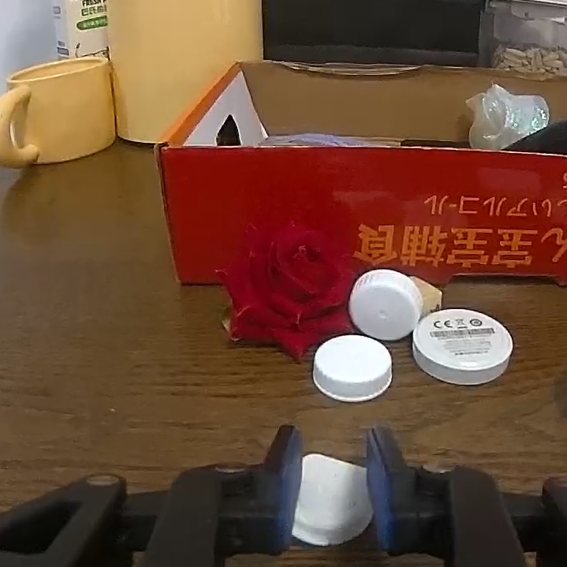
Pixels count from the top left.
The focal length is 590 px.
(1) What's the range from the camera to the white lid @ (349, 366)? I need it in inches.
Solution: about 8.6in
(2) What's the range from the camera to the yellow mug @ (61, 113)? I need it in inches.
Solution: about 17.2in
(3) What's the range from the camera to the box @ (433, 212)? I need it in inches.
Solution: about 10.3in
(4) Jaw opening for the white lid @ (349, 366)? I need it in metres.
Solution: about 0.029m
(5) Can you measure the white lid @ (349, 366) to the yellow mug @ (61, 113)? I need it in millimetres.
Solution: about 367mm
